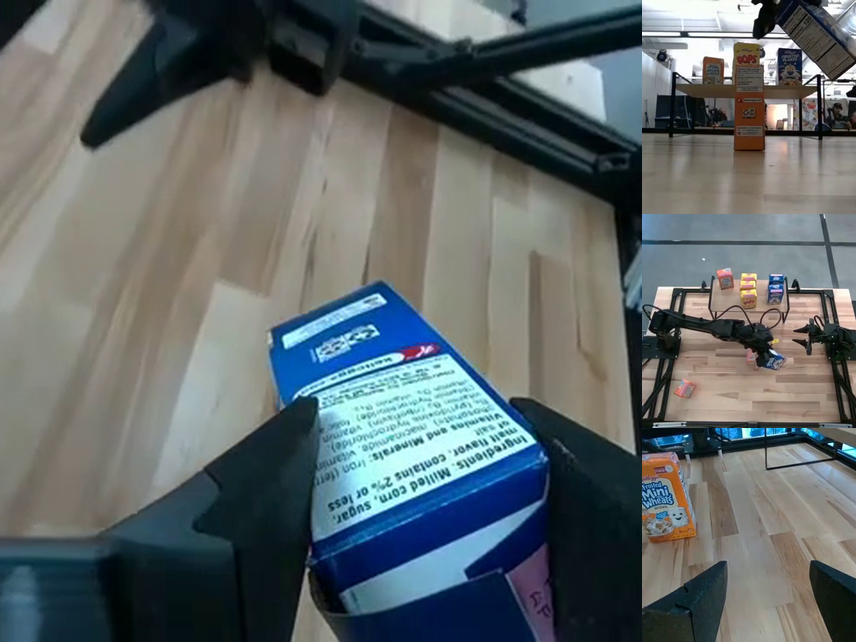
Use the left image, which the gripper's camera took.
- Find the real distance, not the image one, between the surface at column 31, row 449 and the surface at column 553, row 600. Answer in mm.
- 258 millimetres
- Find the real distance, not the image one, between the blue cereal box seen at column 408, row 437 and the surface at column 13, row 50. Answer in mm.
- 377 millimetres
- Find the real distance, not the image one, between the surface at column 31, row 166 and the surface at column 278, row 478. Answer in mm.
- 320 millimetres
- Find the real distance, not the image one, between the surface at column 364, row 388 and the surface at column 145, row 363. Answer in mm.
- 226 millimetres
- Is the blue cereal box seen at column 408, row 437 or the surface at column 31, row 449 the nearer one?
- the blue cereal box seen at column 408, row 437
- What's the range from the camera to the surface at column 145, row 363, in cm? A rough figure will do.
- 31 centimetres
